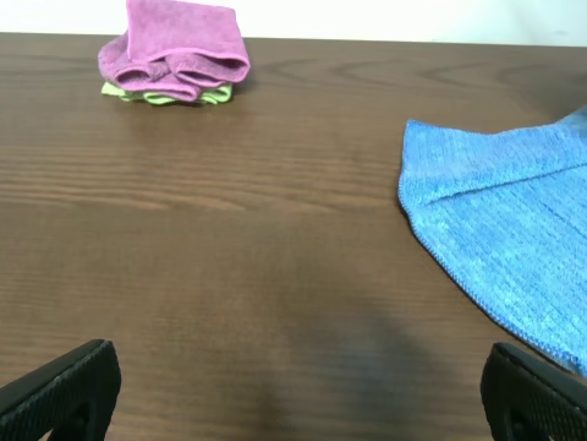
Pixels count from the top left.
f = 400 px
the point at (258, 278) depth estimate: 27.3 cm
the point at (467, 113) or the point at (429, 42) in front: The point at (467, 113)
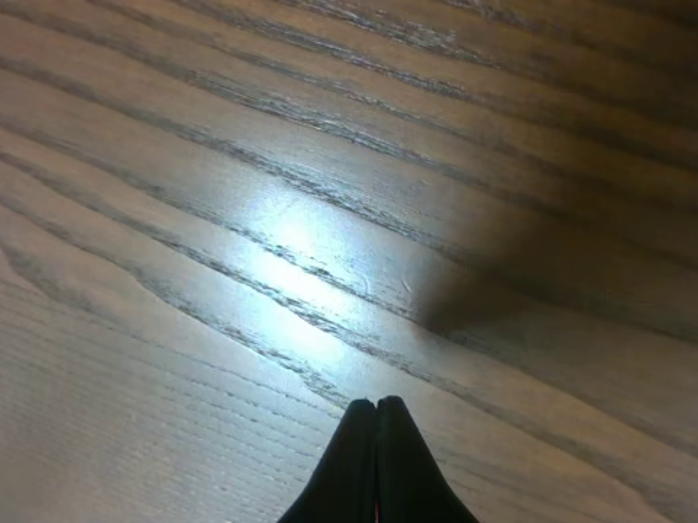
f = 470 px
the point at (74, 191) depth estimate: 12.1 cm
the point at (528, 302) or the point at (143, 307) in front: The point at (528, 302)
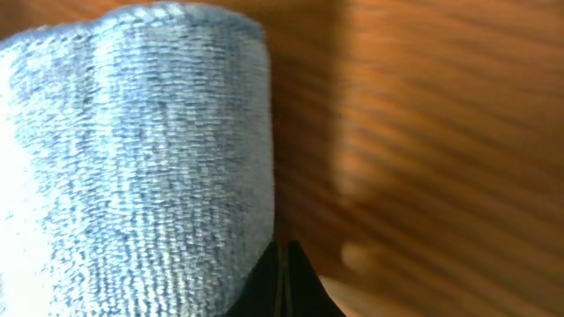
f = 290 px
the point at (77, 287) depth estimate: 7.7 cm
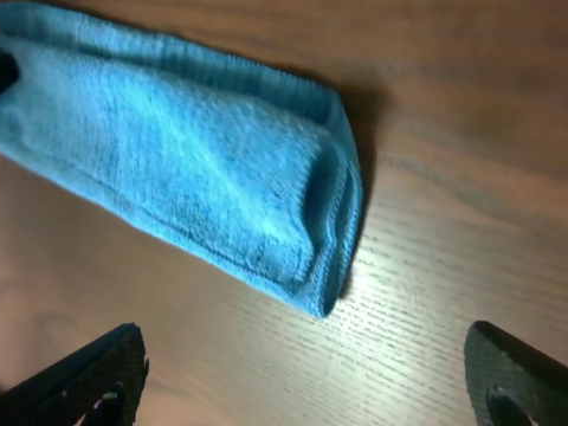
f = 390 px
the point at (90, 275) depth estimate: 31.8 cm
